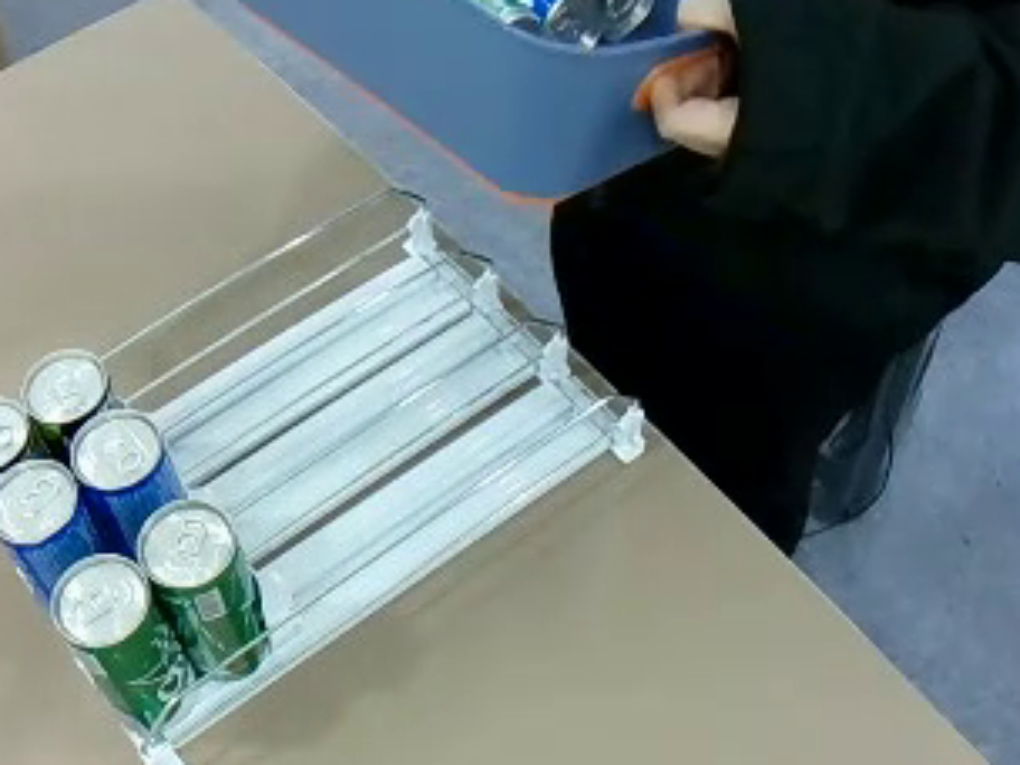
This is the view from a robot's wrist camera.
Is the green can at (206,582)'s width under 0.1 m?

yep

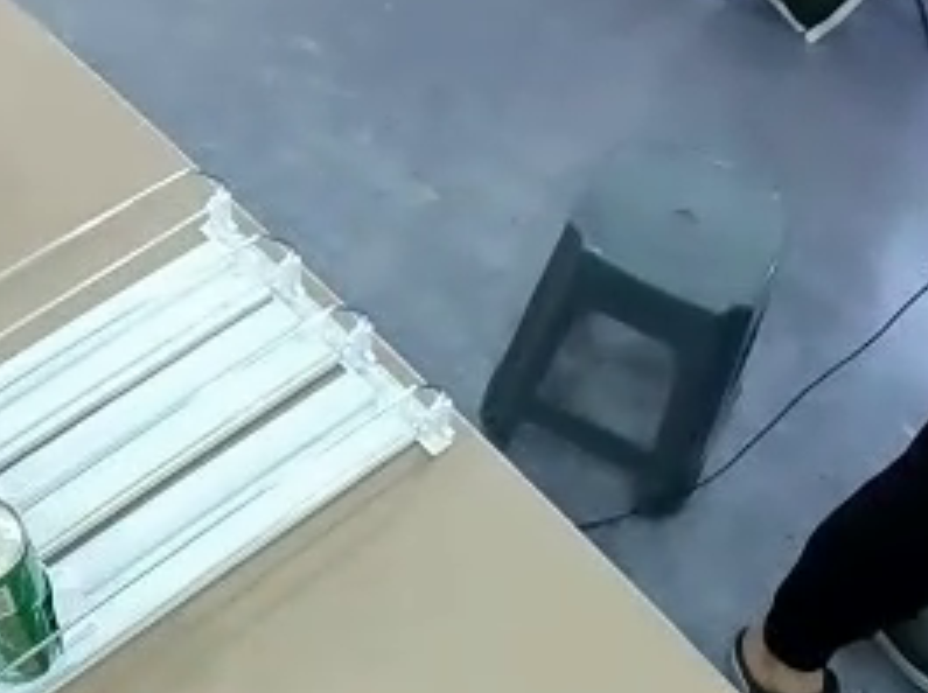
Is the grey stool at (670,246)'s width under 0.1 m?

nope

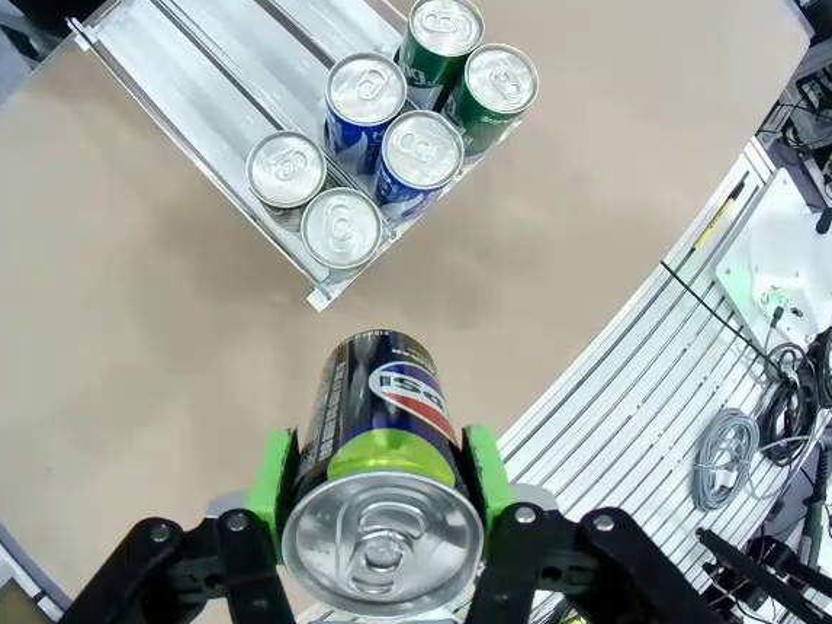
Is the blue can at (366,90)'s width under 0.027 m?

nope

